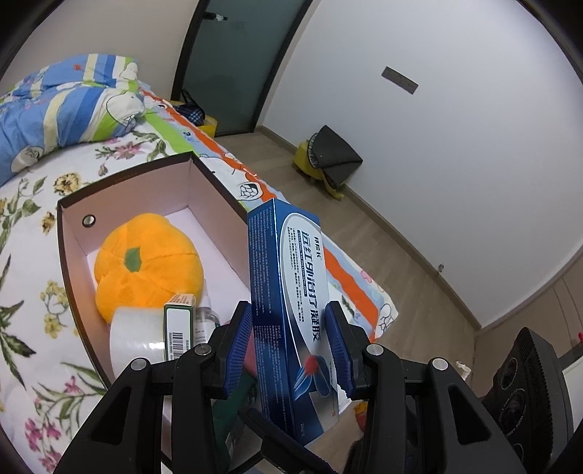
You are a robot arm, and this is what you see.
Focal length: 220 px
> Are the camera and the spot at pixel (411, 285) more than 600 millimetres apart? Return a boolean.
True
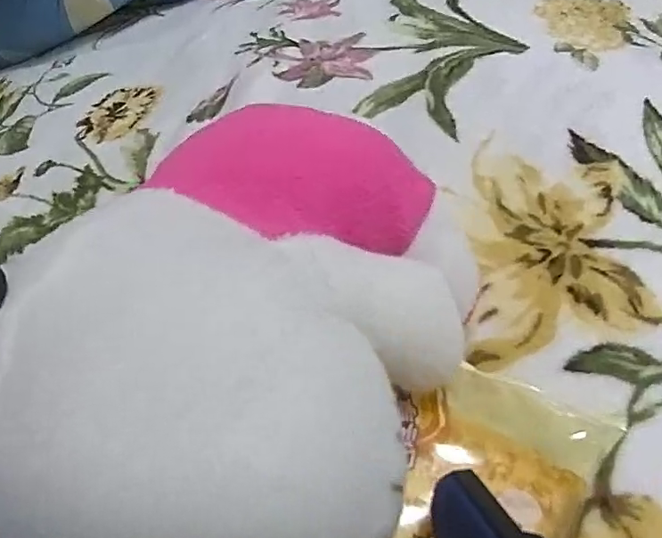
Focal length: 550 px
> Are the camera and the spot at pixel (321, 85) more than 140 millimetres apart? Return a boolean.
True
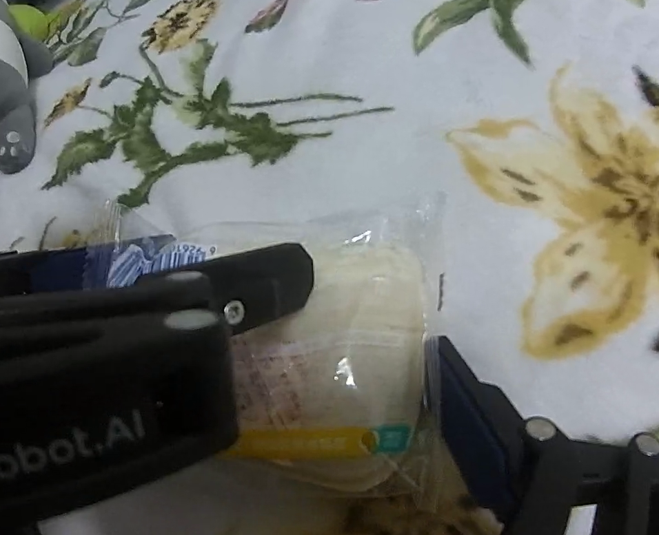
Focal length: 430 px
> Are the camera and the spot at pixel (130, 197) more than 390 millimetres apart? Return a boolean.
False
